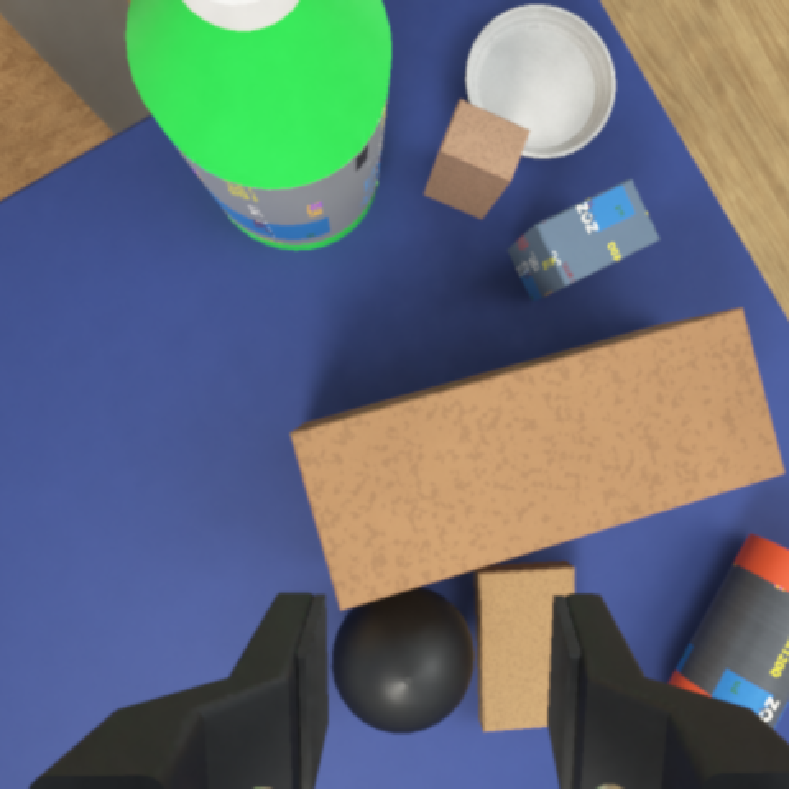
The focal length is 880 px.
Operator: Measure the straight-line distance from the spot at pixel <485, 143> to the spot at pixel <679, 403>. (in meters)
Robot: 0.11
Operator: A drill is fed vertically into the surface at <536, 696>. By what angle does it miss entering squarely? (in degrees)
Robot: 0
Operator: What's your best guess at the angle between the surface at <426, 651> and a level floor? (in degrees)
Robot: 25
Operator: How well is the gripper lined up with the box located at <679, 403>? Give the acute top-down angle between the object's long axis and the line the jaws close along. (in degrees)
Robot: 16
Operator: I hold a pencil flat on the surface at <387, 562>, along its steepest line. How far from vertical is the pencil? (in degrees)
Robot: 90
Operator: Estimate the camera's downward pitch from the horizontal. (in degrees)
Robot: 87
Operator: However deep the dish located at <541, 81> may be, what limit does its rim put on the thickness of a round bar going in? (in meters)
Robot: 0.06
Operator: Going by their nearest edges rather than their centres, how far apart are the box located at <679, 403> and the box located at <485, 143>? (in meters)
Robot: 0.06
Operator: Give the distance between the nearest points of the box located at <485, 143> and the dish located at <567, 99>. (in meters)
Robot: 0.01
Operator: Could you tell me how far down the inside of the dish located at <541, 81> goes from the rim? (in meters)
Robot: 0.01
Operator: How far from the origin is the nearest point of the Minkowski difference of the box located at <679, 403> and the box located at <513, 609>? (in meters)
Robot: 0.02
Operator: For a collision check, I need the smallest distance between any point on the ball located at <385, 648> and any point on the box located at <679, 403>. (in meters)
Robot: 0.01
